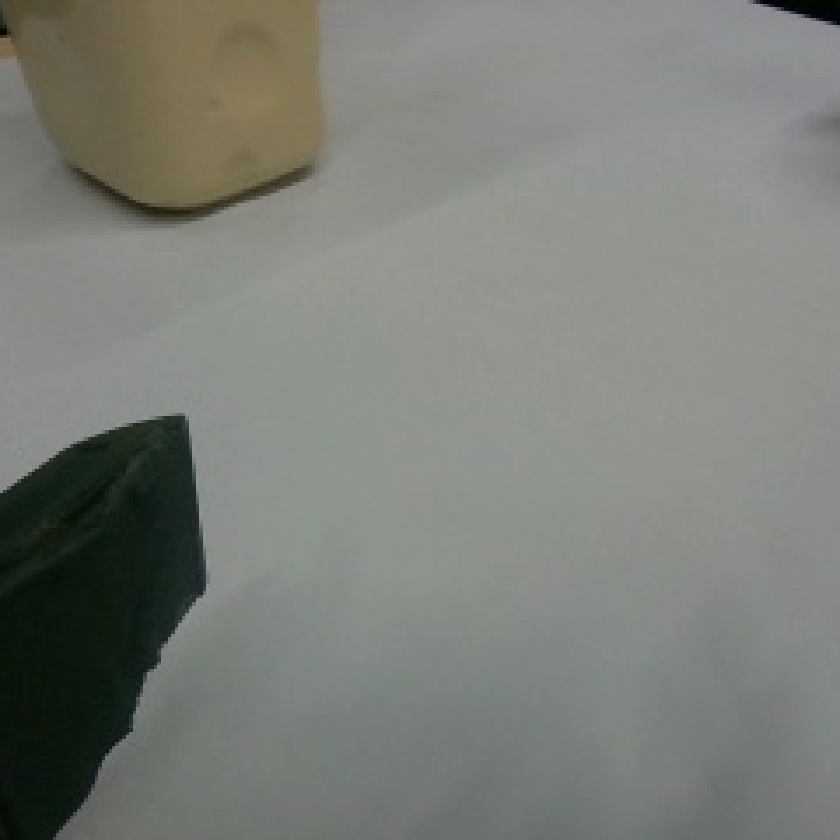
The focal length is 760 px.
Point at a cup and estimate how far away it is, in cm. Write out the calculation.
Location: (173, 89)
Endpoints: (36, 105), (320, 105)
Size in pixels = 320 − 36 = 284 px
Actual size ≈ 9.7 cm
Distance = focal length × actual size ÷ size in pixels = 760 × 9.7 ÷ 284 = 26.0 cm
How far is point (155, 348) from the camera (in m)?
0.218
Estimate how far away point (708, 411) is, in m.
0.217
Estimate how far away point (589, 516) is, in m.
0.186
